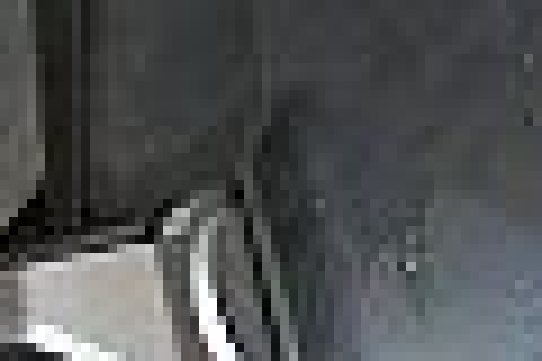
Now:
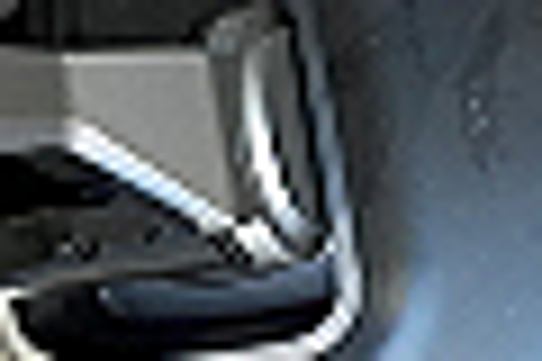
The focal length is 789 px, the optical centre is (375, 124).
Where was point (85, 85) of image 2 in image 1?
[40, 292]
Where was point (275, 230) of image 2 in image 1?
out of view
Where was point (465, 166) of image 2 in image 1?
[404, 312]
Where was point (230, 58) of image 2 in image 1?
[180, 240]
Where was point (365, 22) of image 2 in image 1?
[313, 186]
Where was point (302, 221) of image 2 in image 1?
out of view
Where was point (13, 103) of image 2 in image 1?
out of view
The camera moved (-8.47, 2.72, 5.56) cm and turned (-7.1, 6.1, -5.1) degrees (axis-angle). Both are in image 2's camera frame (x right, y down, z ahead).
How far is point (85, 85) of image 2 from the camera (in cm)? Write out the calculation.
In image 1: (40, 292)
Lens distortion: small
Corrected for the turn = (40, 292) rotated by (7.1, -6.1, 5.1) degrees = (-68, 163)
Disparity in x = -68 - 85 = -153 px
Pixels from centre = -68 - 375 = -443 px
Depth = (focal length * move right - pixels from centre * move ahead) / disparity = (789 * (-8.47) - (-443) * 5.56) / (-153) = (-6682.83 - (-2463.08)) / (-153) = -4219.75 / (-153) = 27.6 cm
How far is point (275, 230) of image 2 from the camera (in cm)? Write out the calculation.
In image 1: out of view, so can't triangulate
Depth: about 35.7 cm
